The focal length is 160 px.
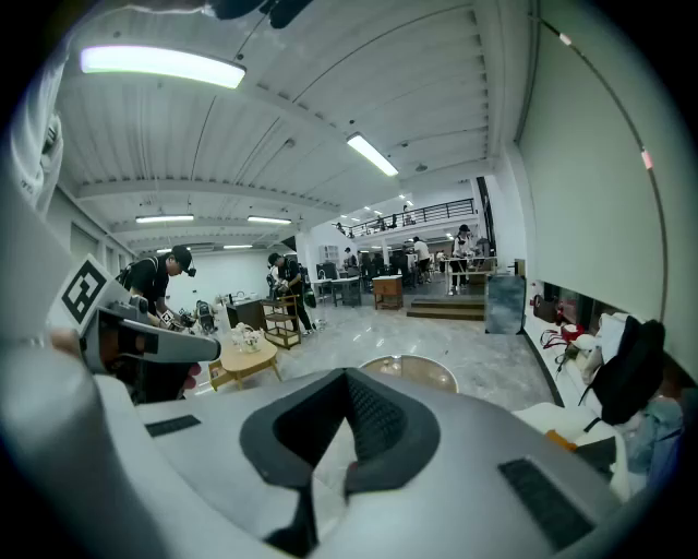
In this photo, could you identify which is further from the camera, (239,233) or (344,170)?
(239,233)

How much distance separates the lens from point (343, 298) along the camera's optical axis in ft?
15.62

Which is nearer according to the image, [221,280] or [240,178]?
[240,178]

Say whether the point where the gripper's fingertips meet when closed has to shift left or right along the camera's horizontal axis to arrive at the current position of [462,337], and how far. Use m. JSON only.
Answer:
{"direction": "right", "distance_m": 1.530}

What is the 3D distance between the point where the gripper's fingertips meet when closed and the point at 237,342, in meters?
1.64

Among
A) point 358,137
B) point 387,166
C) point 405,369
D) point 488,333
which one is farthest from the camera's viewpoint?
point 387,166

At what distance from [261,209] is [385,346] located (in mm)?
4109

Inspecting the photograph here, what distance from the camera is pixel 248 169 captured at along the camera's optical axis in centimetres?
201.9

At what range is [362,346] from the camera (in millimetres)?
2165

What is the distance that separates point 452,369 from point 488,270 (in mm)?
2987

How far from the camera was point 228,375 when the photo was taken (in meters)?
1.08

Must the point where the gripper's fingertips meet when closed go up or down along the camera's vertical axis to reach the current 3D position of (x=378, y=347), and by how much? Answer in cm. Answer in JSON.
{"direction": "down", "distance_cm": 77.0}

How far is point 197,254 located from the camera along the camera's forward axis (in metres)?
4.19

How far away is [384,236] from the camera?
5.29 metres

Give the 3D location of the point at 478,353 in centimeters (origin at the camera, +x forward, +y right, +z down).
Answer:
(150.4, 145.2, 76.4)

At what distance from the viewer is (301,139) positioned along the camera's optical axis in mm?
1682

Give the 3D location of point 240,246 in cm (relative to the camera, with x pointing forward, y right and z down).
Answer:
(497.8, -370.2, -133.1)

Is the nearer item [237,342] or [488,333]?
[237,342]

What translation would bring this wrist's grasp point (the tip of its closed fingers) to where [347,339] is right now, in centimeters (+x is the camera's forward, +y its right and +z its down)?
(236.4, -1.9, 77.4)

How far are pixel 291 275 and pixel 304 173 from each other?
71.58 inches

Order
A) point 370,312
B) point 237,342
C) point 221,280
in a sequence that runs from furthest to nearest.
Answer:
point 221,280
point 370,312
point 237,342

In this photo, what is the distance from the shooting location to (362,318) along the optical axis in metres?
3.38

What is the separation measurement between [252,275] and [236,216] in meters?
2.27

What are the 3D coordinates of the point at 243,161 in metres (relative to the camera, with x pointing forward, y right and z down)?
(1.788, -1.497, -1.766)

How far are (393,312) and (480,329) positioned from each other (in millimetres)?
1741

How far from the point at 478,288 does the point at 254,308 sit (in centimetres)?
457.0

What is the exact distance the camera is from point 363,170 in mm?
2690
